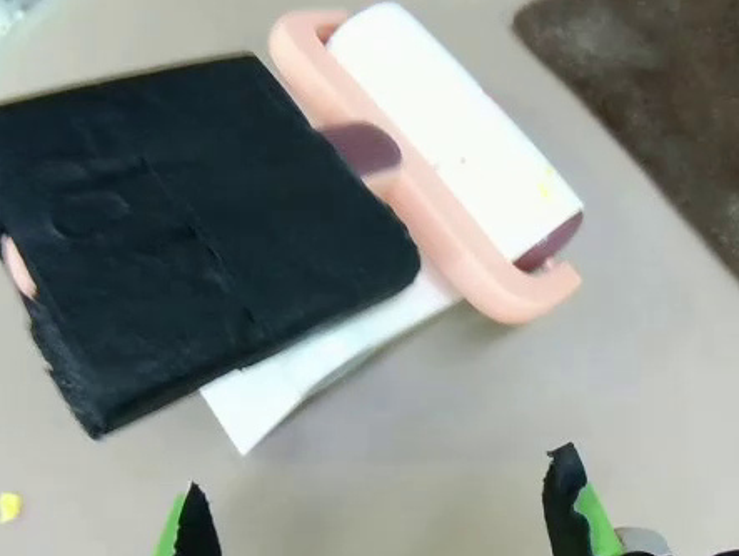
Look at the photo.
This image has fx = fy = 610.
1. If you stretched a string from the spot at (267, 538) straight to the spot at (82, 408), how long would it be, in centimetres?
15.6 centimetres
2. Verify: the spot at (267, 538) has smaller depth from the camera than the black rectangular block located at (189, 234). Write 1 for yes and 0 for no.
0
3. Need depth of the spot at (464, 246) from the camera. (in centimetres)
17.6 centimetres
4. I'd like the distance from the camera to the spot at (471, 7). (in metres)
0.261 metres
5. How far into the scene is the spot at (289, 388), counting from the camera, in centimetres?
19.0 centimetres
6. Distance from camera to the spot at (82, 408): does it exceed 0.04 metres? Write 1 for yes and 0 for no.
1
